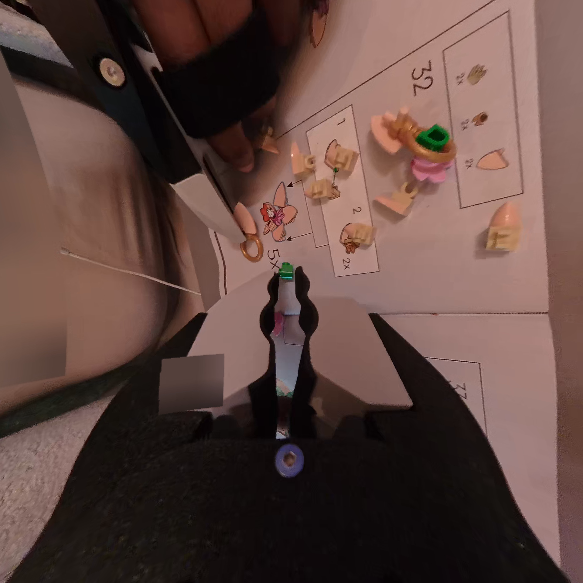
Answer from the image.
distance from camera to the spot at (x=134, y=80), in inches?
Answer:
3.0 inches
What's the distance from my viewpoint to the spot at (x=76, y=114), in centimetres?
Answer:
19.9 centimetres
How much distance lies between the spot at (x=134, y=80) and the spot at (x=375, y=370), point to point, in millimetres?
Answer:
115 millimetres
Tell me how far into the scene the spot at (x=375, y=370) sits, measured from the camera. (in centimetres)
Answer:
7.2 centimetres
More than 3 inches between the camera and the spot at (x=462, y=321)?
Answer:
yes
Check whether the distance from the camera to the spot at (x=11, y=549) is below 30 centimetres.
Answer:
yes
